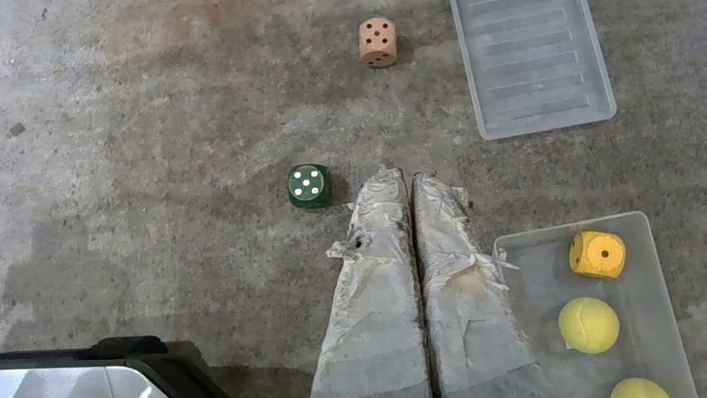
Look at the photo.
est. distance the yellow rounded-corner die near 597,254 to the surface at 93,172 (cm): 70.0
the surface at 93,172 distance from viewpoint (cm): 68.6
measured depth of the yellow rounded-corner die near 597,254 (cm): 53.7
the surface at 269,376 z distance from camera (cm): 60.2
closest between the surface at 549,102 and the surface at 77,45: surface at 549,102
